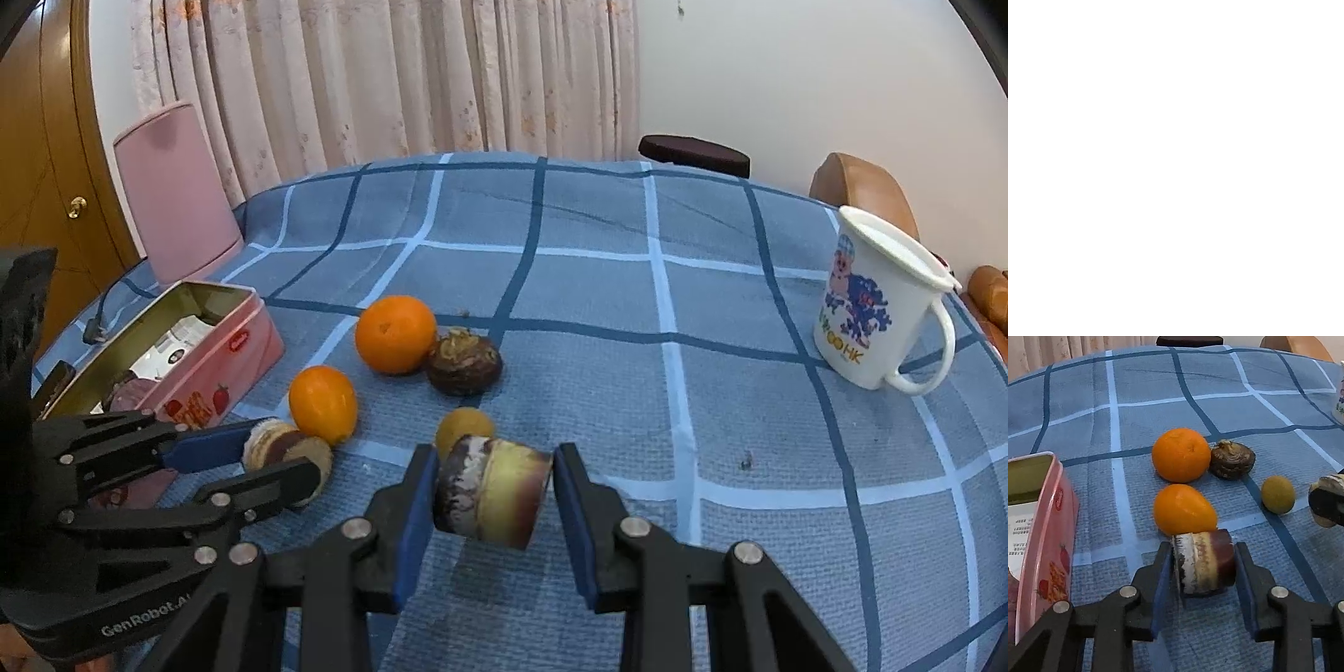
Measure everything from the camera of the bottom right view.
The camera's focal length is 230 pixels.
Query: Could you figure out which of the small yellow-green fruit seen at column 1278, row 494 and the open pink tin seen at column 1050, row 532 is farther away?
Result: the small yellow-green fruit
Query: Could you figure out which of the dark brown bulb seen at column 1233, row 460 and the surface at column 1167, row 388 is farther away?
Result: the surface at column 1167, row 388
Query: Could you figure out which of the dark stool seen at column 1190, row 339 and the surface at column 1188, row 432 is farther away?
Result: the dark stool seen at column 1190, row 339
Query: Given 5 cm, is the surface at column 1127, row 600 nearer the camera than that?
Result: no
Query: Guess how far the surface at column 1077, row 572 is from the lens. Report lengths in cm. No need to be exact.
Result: 14 cm
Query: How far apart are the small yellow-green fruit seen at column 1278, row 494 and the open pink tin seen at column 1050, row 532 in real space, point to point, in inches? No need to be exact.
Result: 6 in
